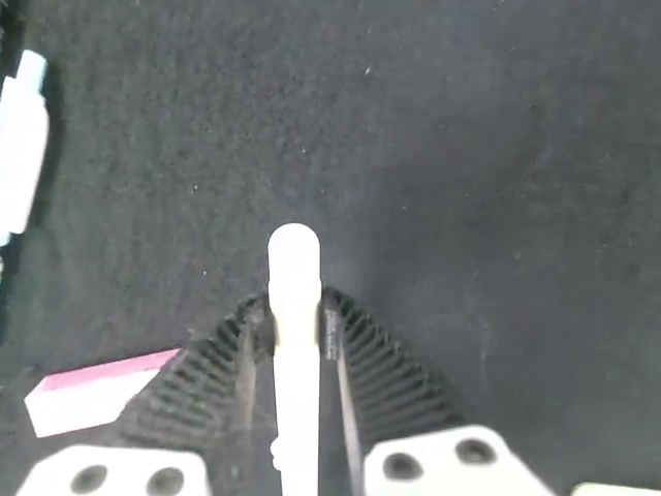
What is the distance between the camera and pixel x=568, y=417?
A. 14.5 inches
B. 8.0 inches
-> B
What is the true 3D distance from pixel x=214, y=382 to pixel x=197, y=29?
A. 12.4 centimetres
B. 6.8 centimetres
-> A
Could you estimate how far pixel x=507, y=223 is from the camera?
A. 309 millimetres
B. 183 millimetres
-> B
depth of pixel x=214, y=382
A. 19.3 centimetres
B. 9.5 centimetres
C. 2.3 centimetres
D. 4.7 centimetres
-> B
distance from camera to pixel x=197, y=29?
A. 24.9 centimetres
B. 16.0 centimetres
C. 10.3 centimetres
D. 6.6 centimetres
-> B
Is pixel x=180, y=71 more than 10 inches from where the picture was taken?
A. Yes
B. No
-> B
